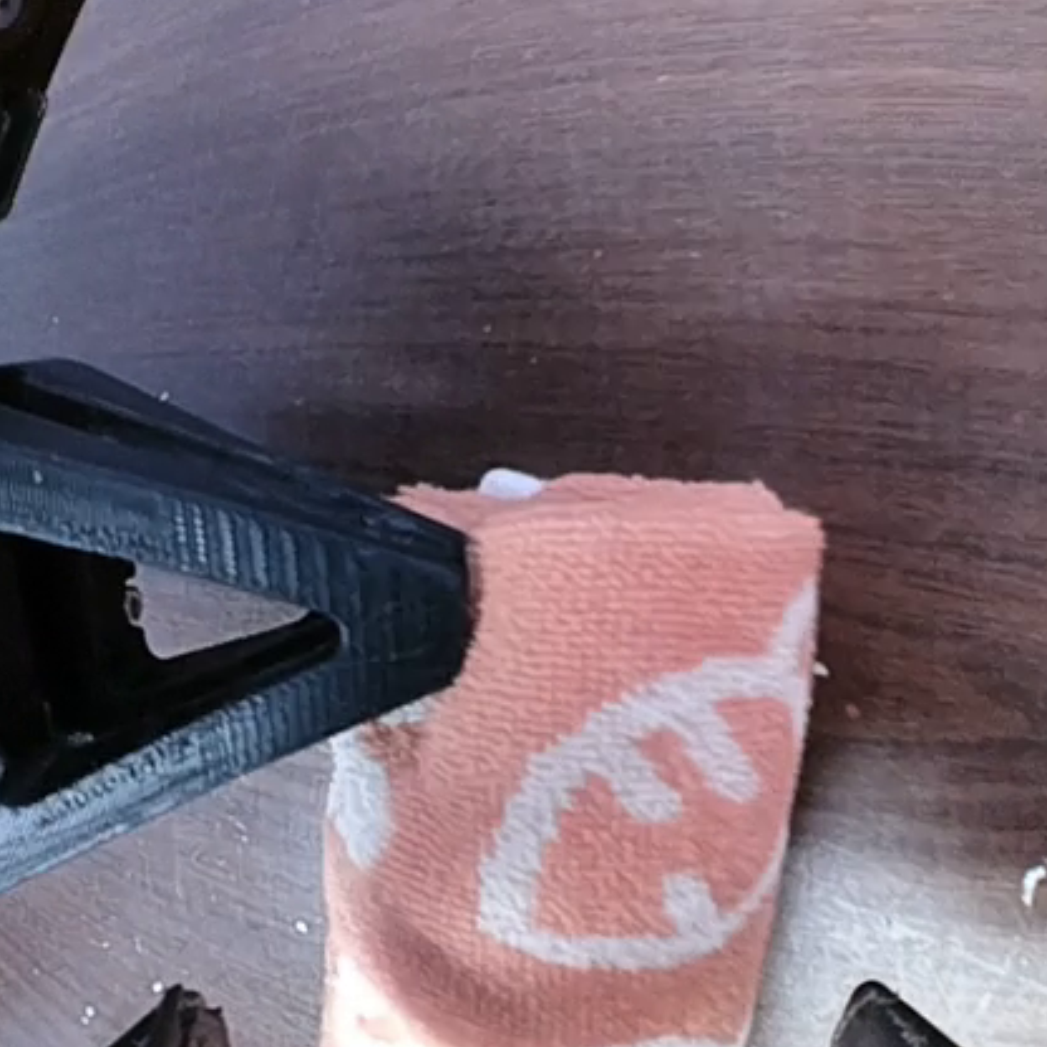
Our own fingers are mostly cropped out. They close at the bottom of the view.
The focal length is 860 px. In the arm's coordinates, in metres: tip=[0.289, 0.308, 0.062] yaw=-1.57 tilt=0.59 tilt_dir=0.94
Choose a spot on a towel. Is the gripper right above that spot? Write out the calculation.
Towel: at (559, 829)
Going straight down, the gripper lands at: (543, 1026)
Gap right in the picture ≈ 0.001 m
Gap up in the picture ≈ 0.026 m
Picture right, in the arm's axes = (cos(yaw), sin(yaw)) = (cos(-1.57), sin(-1.57)) = (0.001, -1.000)
Picture up, in the arm's axes = (-sin(yaw), cos(yaw)) = (1.000, 0.001)
Move = gap right * picture right + gap up * picture up = 0.001 * (0.001, -1.000) + 0.026 * (1.000, 0.001) = (0.026, -0.001) m
New position = tip + move = (0.289, 0.308) + (0.026, -0.001) = (0.315, 0.307) m
Distance to move = sqrt(0.026^2 + (-0.001)^2) = 0.026 m
Lined up (within 0.02 m)? 0.026 >= 0.02, so no
